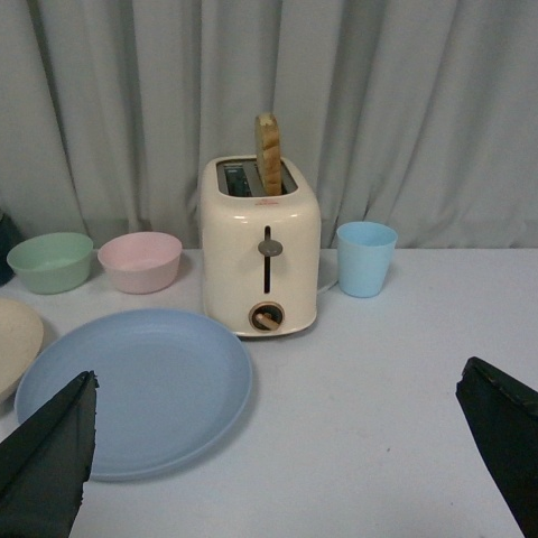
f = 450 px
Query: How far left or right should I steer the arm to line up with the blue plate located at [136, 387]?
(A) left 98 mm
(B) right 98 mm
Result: A
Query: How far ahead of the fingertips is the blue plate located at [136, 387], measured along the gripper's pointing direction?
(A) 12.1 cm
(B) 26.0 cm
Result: B
